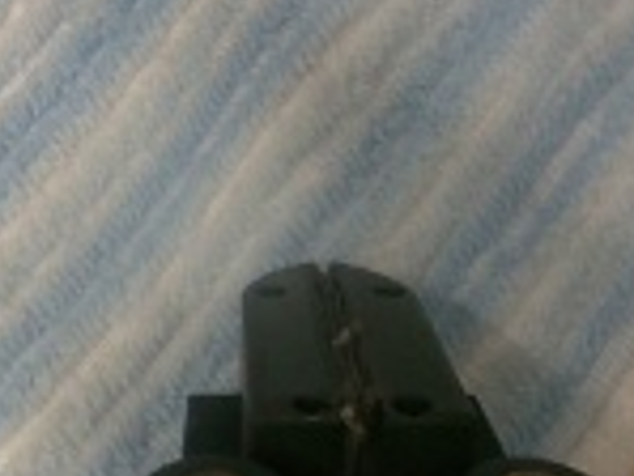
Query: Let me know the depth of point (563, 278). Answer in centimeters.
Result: About 11.8cm.
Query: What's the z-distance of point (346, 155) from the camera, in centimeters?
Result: Around 12.0cm.
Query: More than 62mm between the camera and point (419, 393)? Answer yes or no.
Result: yes
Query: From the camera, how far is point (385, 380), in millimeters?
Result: Around 81mm.
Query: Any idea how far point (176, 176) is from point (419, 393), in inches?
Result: They're about 2.0in apart.
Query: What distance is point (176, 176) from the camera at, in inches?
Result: I'd say 4.7in.
